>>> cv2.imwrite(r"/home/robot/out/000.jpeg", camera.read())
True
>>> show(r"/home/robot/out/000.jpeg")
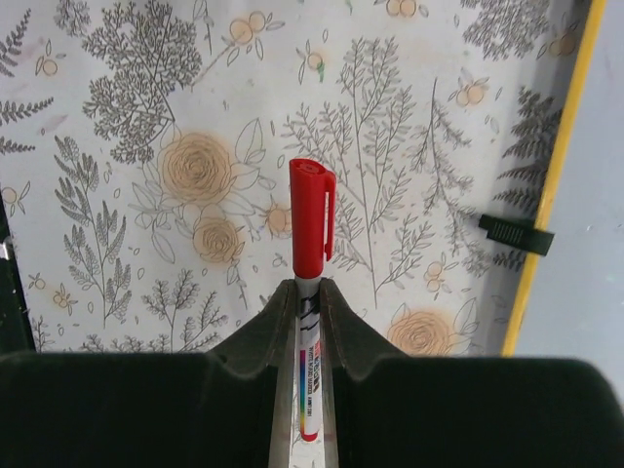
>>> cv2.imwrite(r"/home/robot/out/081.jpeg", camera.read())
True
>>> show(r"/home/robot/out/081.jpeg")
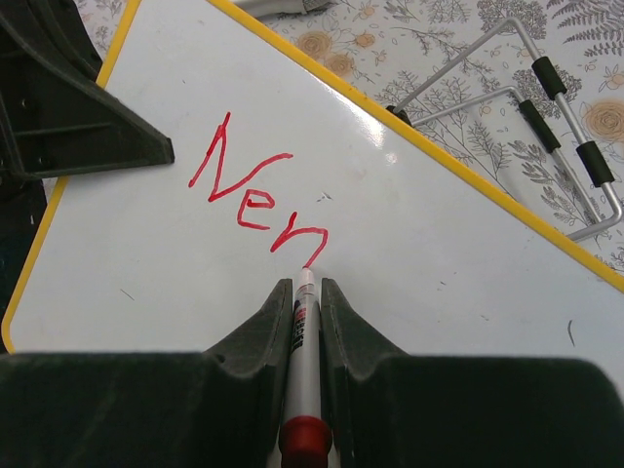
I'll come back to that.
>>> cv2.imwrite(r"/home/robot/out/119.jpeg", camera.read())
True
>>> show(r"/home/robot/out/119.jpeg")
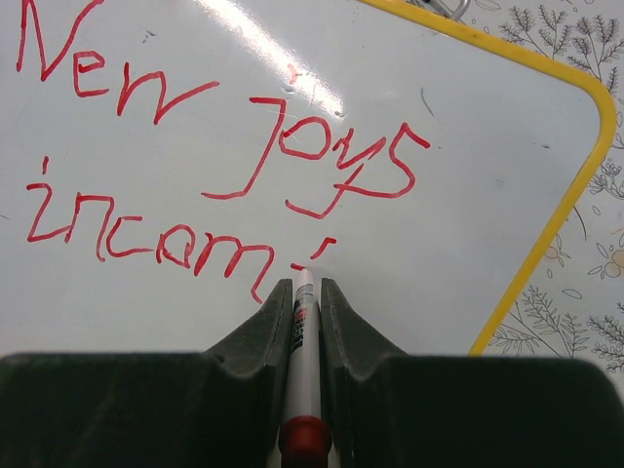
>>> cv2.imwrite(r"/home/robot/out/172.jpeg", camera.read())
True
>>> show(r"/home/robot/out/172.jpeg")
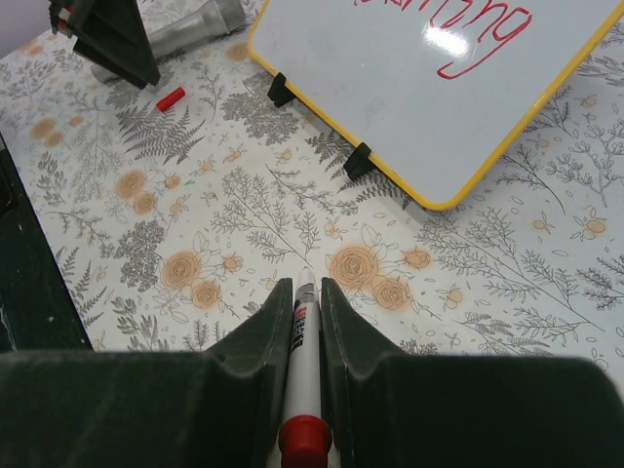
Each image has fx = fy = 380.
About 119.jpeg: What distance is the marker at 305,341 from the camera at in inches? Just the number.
4
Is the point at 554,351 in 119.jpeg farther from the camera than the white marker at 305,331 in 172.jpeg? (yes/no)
yes
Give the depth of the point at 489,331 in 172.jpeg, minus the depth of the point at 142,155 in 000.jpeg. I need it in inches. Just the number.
3
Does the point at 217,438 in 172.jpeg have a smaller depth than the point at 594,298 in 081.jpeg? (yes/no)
yes
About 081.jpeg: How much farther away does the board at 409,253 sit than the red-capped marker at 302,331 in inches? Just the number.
3
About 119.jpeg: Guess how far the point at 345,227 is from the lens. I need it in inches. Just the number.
7
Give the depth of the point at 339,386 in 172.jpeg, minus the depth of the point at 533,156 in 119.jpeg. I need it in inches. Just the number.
-4
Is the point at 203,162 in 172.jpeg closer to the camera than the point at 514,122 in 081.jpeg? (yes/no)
no
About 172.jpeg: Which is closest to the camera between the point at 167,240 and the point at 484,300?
point at 484,300
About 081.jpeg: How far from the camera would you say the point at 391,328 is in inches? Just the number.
8
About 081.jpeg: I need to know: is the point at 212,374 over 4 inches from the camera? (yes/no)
no
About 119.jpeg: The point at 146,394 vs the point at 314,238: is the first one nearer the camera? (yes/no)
yes
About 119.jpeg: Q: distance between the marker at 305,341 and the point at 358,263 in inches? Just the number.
4
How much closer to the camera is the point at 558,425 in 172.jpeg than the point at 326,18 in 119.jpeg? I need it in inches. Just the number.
5
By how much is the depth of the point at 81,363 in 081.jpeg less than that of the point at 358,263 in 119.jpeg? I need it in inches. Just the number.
6
